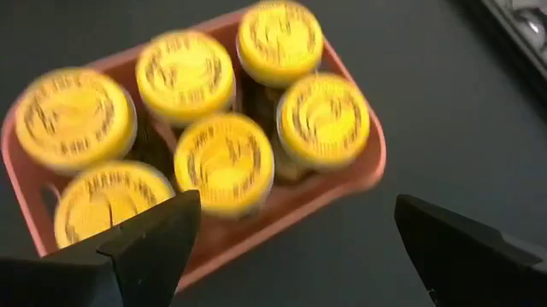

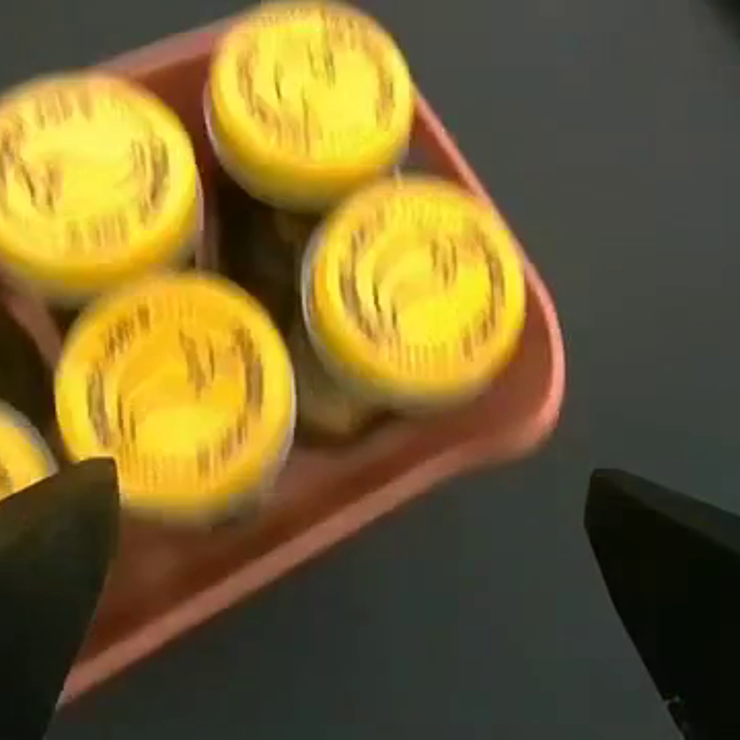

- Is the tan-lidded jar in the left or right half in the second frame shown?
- Left
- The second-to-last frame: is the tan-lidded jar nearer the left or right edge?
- Left
